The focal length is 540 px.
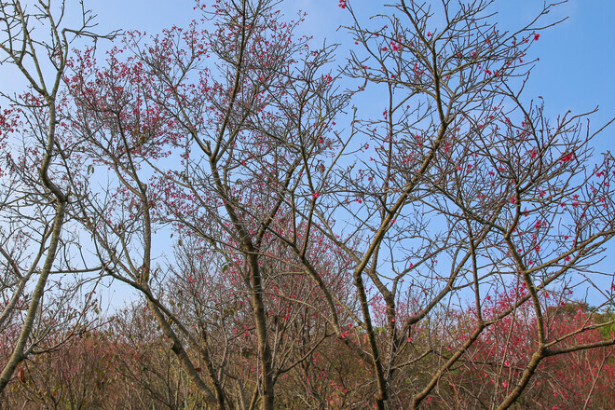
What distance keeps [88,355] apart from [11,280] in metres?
7.26

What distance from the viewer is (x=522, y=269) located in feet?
10.6

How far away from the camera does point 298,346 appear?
22.6ft

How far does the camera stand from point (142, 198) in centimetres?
641

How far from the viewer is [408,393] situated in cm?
1022

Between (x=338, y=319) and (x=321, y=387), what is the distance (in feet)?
17.3

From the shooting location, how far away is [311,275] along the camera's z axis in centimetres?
402

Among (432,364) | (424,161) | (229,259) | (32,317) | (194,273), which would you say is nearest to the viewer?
(32,317)

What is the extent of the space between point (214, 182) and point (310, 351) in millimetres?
2345

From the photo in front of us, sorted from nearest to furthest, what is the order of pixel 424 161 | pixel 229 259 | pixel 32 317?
pixel 32 317 < pixel 424 161 < pixel 229 259

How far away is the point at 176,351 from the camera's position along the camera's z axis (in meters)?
5.75

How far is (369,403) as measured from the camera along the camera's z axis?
786 cm

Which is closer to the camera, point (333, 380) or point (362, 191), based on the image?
point (362, 191)

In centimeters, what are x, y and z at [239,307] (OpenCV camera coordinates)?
(-88, 131, 706)

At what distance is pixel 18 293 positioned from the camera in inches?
107

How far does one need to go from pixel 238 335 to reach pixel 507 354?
4.38 meters

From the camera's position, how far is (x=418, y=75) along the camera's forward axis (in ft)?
11.8

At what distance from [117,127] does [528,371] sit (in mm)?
5260

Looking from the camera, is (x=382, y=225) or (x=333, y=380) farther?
(x=333, y=380)

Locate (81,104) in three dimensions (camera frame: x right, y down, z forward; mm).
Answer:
(-2926, -1294, 6749)

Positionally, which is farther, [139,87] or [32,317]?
[139,87]

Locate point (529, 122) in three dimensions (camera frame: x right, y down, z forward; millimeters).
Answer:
(1320, -497, 3293)

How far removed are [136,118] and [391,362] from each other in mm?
4517
